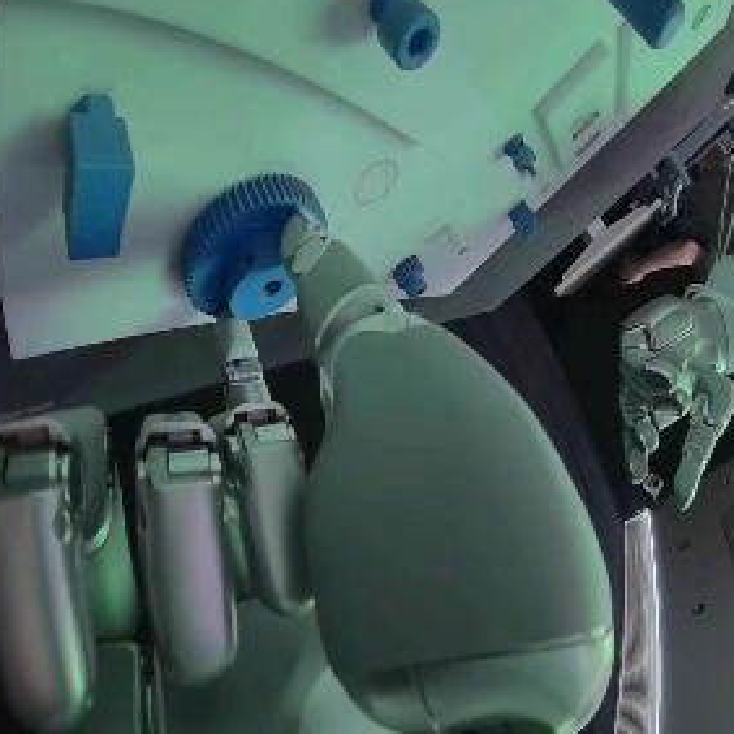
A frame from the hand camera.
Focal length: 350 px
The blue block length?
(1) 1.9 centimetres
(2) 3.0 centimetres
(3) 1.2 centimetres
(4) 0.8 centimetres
(2) 3.0 centimetres
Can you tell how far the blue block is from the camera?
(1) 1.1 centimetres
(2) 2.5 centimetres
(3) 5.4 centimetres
(3) 5.4 centimetres
